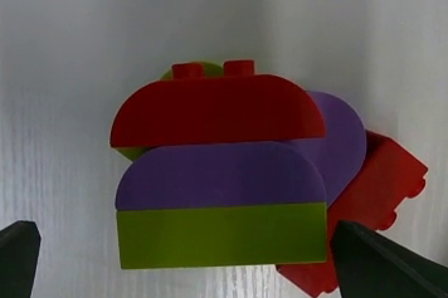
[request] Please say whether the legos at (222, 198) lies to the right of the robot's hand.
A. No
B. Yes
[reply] B.
